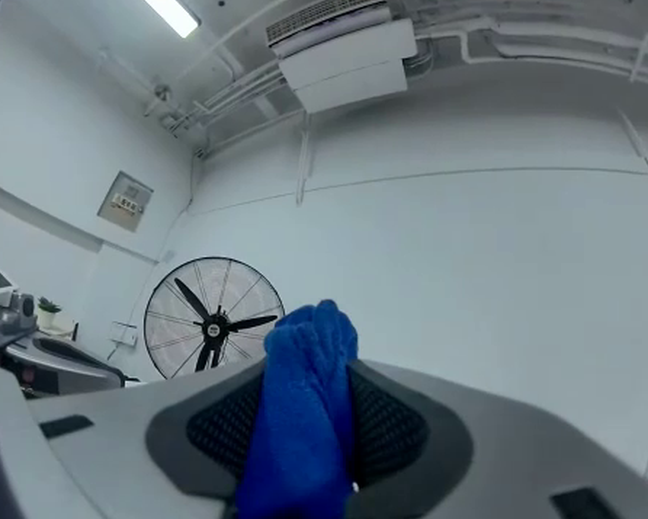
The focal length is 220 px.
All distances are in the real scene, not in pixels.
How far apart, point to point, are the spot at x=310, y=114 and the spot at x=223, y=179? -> About 1.28 meters.
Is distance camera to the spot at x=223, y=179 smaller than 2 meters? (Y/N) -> N
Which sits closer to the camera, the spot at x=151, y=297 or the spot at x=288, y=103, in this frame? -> It's the spot at x=151, y=297.
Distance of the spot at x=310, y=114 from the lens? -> The depth is 1.94 meters.
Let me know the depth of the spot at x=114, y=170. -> The camera is 1.74 meters from the spot at x=114, y=170.
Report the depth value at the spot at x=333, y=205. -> About 1.52 meters.
